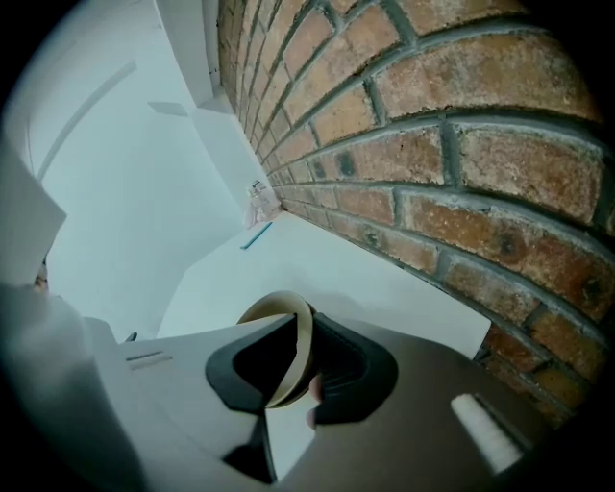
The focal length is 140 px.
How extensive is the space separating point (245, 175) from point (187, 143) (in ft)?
1.350

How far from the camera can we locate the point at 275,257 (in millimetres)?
368

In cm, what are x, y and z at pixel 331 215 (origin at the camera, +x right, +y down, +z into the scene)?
(5.4, -6.1, 31.7)

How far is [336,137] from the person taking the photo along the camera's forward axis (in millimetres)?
166

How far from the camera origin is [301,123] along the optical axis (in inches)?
8.09

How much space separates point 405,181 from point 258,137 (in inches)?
20.75

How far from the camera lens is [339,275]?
23.5 centimetres

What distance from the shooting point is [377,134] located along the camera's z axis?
0.381ft

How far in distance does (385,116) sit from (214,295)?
0.468m

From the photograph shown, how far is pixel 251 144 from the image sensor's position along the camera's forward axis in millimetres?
570

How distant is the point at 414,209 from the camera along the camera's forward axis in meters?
0.129

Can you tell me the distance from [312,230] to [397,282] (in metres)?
0.261

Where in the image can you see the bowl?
[277, 302]

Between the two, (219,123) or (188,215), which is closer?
(219,123)

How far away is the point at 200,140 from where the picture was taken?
19.77 inches

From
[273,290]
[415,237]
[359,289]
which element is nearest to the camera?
[415,237]

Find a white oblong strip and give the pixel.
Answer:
(487, 431)

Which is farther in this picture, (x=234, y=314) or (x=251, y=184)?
(x=251, y=184)

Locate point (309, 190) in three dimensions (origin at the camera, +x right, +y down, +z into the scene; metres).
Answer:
(0.007, -0.126, 0.335)
